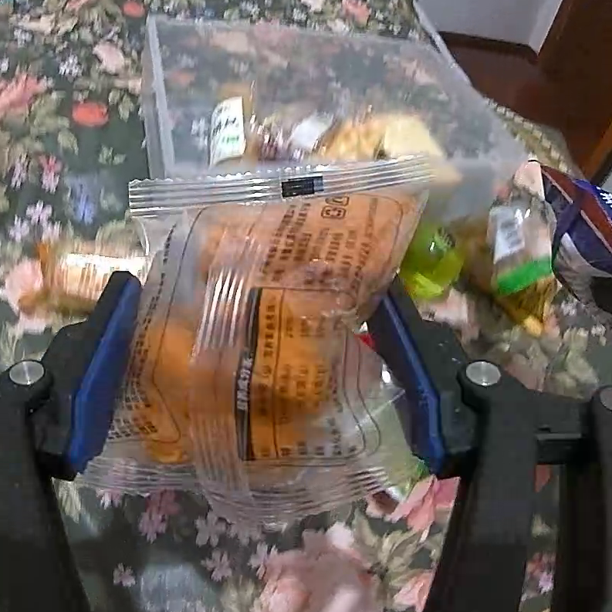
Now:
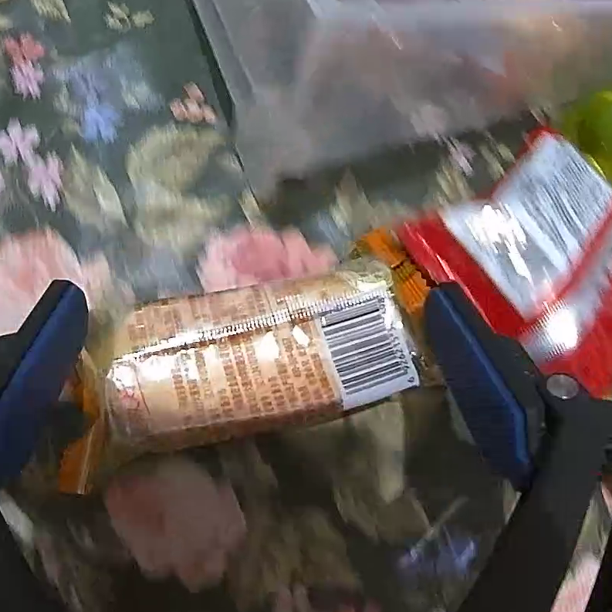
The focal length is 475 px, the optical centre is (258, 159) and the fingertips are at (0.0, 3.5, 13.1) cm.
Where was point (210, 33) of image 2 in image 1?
[151, 173]
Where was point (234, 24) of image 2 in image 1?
[159, 172]
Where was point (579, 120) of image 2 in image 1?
[409, 243]
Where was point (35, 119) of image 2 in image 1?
[51, 203]
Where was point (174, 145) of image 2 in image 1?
[122, 231]
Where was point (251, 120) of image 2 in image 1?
[157, 222]
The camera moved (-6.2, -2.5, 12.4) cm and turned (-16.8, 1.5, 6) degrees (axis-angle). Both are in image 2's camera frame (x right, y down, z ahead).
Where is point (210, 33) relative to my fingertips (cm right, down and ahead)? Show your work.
Same point in image 1: (151, 173)
Lens distortion: small
Without the rotation = (151, 173) rotated by (16.8, -1.5, -6) degrees = (129, 43)
Parallax in x = 129 − 210 = -81 px
Pixels from centre = 129 − 258 = -129 px
Depth = (focal length × move right − pixels from centre × move ahead) ÷ parallax = (475 × (-6.2) − (-129) × 12.4) ÷ (-81) = (-2945 − (-1599.6)) ÷ (-81) = -1345.4 ÷ (-81) = 16.6 cm
Right of the camera = (x − centre x) × depth ÷ focal length = (210 − 258) × 16.6 ÷ 475 = -1.7 cm
Down from the camera = (y − centre y) × depth ÷ focal length = (33 − 159) × 16.6 ÷ 475 = -4.4 cm
Offset = (right, down, depth) − fingertips = (-1.7, -4.4, 16.6) − (0.0, 3.5, 13.1) = (-1.7, -7.9, 3.5) cm
Between the fingers? no
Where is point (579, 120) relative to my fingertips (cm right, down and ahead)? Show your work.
Same point in image 1: (409, 243)
Lens distortion: too large to triangulate
Estimated depth ≈ 18.5 cm
Right of the camera ≈ 15.1 cm
Down from the camera ≈ -1.8 cm
Offset = (right, down, depth) − fingertips = (15.1, -1.8, 18.5) − (0.0, 3.5, 13.1) = (15.1, -5.3, 5.4) cm
Between the fingers? no
